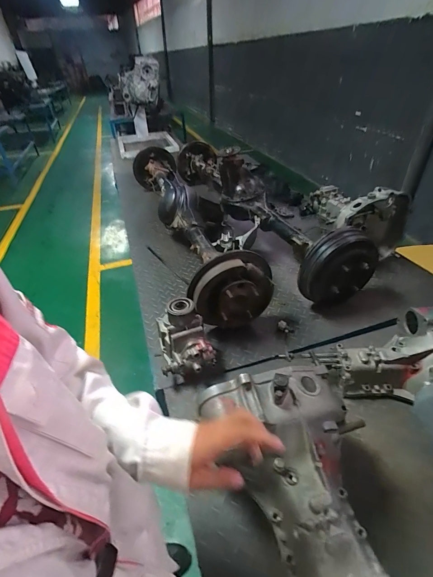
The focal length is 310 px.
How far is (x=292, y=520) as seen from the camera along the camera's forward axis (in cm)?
46.1

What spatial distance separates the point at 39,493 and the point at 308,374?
43.9 cm

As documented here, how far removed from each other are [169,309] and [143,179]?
1550 millimetres

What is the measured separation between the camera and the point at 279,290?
1139 millimetres

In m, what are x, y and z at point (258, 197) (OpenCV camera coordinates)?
(0.193, -0.418, 1.403)

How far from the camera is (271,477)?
49.3 cm

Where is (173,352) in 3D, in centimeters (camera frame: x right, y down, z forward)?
(-11.4, 17.0, 81.7)

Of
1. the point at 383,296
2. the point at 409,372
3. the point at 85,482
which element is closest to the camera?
the point at 85,482

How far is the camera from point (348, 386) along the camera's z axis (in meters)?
0.768

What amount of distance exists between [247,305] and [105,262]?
7.119 feet

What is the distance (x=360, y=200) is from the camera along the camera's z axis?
3.717 feet

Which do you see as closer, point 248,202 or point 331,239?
point 331,239

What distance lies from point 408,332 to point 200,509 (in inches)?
27.24

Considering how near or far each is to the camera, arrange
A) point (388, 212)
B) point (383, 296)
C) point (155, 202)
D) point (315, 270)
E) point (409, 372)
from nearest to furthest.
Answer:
point (409, 372)
point (315, 270)
point (383, 296)
point (388, 212)
point (155, 202)

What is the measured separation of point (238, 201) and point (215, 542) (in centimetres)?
124.0

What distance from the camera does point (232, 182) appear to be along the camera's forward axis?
1.466m

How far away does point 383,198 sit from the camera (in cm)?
113.2

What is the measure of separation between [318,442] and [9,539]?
42.7 centimetres

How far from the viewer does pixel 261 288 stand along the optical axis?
0.923m

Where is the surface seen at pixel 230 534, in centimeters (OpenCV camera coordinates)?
(2.7, 46.1, 57.5)

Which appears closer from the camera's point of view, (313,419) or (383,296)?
(313,419)

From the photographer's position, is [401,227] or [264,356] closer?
[264,356]

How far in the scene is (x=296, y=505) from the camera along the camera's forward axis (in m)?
0.459
